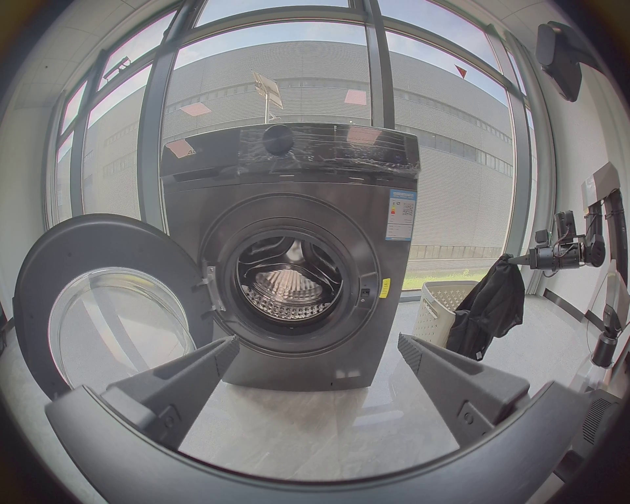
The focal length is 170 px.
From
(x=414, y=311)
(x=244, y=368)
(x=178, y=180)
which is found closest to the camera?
(x=178, y=180)

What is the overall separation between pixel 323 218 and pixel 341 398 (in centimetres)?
66.1

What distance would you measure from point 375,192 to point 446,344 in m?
0.58

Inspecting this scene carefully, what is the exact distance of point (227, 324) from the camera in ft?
1.43

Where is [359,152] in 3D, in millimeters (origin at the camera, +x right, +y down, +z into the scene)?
(88, -195, 300)

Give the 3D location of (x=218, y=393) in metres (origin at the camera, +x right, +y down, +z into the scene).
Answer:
(-0.386, 0.566, 0.502)

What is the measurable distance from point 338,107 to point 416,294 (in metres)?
1.32

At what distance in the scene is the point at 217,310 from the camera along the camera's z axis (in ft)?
1.38

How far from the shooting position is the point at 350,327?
443 mm

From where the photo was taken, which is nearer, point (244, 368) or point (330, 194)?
point (330, 194)

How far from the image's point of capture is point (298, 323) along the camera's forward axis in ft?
1.65

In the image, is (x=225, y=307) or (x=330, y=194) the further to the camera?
(x=225, y=307)

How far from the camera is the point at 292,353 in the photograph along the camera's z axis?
47.1 centimetres

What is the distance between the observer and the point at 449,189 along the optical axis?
0.92 m

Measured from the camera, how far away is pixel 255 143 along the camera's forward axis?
0.29m

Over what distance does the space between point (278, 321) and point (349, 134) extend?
0.53 meters

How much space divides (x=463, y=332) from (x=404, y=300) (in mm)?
674

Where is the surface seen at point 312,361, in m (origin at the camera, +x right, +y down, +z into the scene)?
(-0.005, 0.341, 0.476)

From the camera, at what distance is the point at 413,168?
12.03 inches

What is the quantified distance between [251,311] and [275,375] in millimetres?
251

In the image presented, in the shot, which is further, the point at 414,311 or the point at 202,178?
the point at 414,311

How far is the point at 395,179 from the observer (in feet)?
1.04

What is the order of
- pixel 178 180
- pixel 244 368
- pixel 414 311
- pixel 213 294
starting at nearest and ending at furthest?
1. pixel 178 180
2. pixel 213 294
3. pixel 244 368
4. pixel 414 311
